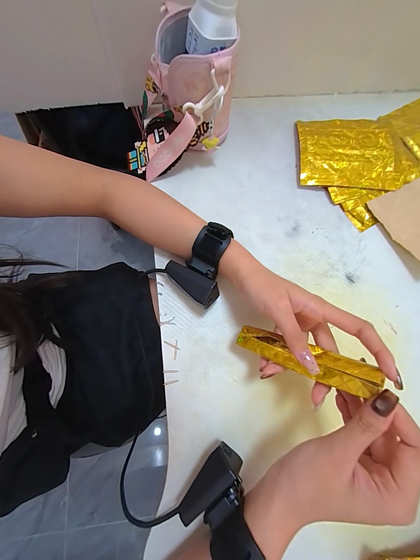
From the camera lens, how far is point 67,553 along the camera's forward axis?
0.81 metres

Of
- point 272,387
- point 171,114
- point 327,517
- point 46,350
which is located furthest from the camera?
point 46,350

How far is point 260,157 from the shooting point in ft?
1.20

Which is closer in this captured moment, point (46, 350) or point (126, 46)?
point (126, 46)

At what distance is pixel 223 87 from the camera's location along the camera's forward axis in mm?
268

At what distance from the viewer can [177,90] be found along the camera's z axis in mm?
281

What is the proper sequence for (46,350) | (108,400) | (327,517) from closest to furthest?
(327,517) → (46,350) → (108,400)

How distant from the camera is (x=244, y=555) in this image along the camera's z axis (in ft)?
0.57

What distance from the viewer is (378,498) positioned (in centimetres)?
15.2

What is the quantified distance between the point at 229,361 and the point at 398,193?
0.36m

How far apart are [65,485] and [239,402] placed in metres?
1.03

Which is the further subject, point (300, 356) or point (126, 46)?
point (126, 46)

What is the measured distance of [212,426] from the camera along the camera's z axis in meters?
0.27

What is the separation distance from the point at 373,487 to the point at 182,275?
0.24 meters

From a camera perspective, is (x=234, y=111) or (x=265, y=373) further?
(x=234, y=111)

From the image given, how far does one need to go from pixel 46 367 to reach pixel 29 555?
1004 millimetres

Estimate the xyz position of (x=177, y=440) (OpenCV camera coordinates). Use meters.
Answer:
(-0.038, 0.183, 0.260)

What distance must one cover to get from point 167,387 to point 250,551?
0.15 meters

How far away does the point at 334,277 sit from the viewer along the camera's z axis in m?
0.32

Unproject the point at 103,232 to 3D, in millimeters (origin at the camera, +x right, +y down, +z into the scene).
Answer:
(-494, -223, 1062)

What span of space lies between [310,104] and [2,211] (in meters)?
0.48

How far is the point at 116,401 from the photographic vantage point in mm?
422

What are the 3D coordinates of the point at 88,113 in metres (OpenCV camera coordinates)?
(-0.289, -0.397, 0.544)
